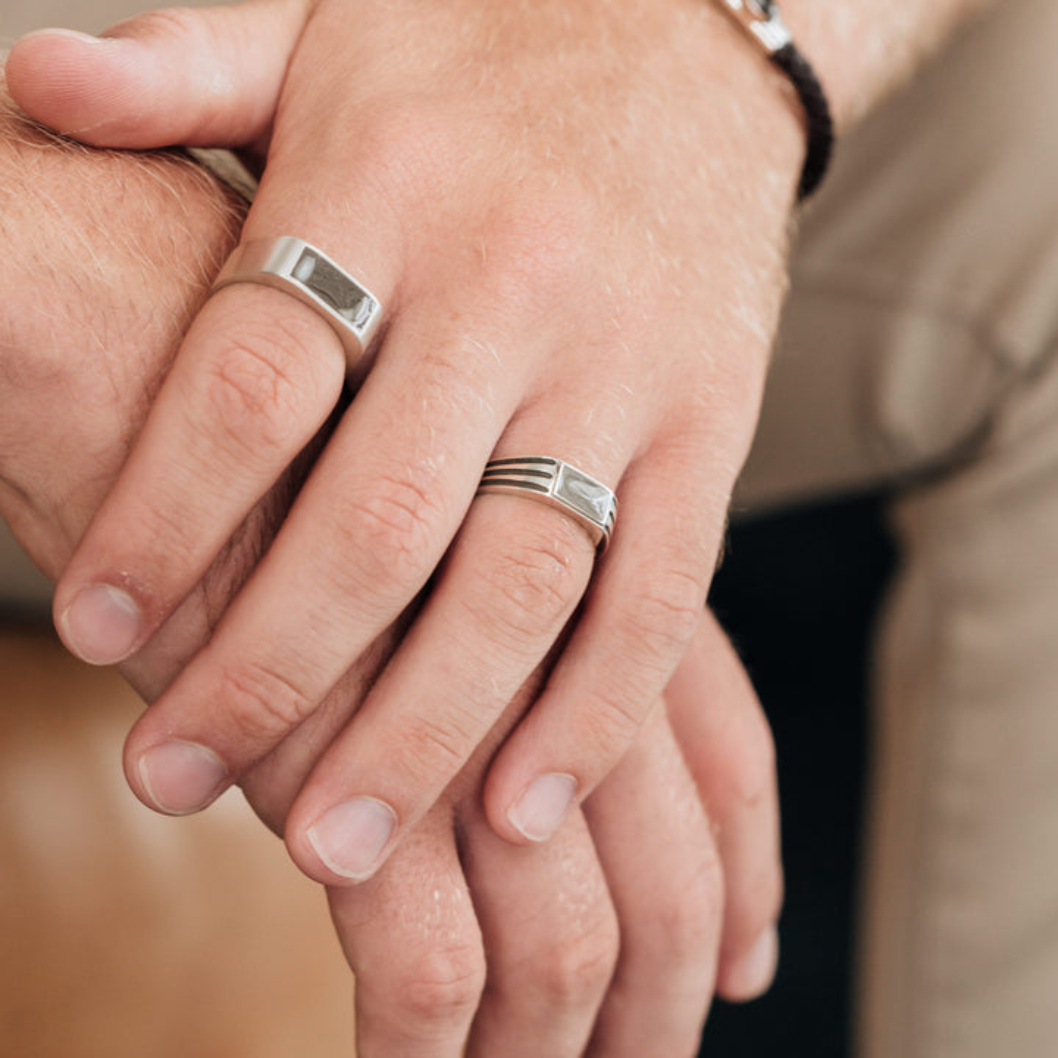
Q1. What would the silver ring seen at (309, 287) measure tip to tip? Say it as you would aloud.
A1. Twenty-two millimetres.

